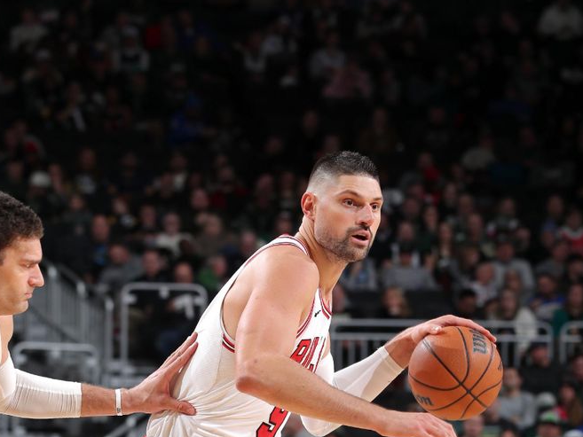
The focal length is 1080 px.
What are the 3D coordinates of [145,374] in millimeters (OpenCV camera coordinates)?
(-1404, 1498, 10373)

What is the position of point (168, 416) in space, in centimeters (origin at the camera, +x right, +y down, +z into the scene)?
(-49, 79, 434)

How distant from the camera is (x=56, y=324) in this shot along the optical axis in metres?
11.0

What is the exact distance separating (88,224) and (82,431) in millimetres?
2754

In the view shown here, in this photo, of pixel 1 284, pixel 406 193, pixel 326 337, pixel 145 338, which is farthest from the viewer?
pixel 406 193

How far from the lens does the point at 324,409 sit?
358cm

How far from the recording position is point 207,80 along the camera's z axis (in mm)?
15247

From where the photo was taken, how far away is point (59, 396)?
4.46m

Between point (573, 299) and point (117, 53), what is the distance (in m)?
7.42

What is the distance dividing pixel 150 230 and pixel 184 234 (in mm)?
382

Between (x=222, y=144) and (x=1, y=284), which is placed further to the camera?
(x=222, y=144)

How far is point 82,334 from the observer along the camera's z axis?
1079 cm

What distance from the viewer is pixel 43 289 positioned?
36.5 feet

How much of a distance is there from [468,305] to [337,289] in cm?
134

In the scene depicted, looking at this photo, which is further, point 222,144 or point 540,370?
point 222,144

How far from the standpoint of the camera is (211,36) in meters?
15.9

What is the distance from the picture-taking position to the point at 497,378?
4.38 meters

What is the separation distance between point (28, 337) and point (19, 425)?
93 cm

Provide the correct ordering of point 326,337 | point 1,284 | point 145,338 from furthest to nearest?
1. point 145,338
2. point 326,337
3. point 1,284

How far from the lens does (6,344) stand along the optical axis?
4.17 metres

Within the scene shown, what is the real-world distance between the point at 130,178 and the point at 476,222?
426cm

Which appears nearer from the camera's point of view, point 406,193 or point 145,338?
point 145,338

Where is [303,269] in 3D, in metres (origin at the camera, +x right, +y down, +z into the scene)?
(0.04, 0.18, 3.88)
